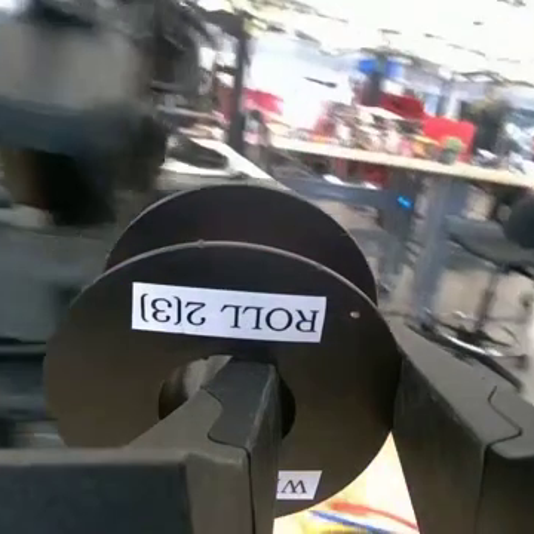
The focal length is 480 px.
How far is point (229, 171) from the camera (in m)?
1.101
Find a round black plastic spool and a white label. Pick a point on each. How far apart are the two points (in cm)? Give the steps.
Round black plastic spool: pixel (111, 362), depth ≈ 9.0 cm
White label: pixel (181, 310), depth ≈ 8.7 cm
Difference across the image ≈ 1.7 cm
Depth difference = 9.0 - 8.7 = 0.3 cm
Total distance = √(difference across the image² + depth difference²) = √(1.7² + 0.3²) = 1.7 cm
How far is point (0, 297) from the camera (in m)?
0.155
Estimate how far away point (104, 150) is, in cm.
17.2
